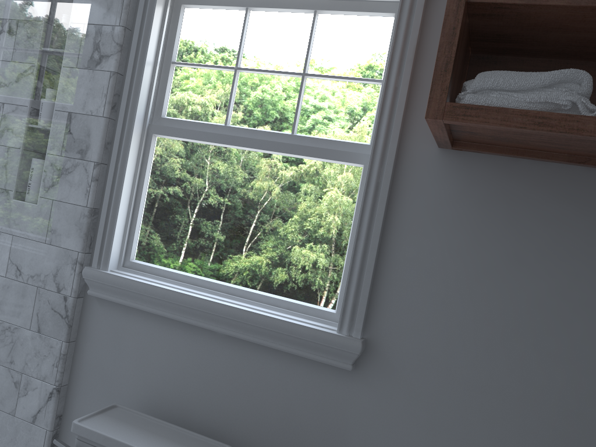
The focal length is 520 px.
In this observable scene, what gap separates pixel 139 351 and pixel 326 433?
70 centimetres

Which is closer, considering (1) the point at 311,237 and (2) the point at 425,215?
(2) the point at 425,215

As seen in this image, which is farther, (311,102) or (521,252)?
(311,102)

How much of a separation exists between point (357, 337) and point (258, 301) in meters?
0.36

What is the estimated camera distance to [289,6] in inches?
67.5

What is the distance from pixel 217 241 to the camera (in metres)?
13.8

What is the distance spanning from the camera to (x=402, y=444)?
1.46m

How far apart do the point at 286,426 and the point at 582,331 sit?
0.88 meters

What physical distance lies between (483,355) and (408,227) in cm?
40

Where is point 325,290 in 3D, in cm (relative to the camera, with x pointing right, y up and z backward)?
(73, -178, -1364)

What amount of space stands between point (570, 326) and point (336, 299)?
12372mm

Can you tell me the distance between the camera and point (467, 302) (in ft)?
4.65

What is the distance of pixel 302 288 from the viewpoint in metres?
13.7

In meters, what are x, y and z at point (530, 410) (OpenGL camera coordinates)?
(0.61, -0.49, -1.35)

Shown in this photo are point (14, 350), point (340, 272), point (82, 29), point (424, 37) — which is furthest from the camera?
point (340, 272)

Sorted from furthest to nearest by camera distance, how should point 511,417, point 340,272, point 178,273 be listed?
point 340,272
point 178,273
point 511,417

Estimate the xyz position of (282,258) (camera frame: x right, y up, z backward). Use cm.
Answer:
(-41, -94, -1383)

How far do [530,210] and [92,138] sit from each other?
14.6 feet

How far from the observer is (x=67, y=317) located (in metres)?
1.83

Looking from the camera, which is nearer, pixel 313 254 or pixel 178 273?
pixel 178 273

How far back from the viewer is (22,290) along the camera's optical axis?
406 centimetres

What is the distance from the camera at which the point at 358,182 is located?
554 inches

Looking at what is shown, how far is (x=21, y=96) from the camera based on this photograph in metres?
4.60
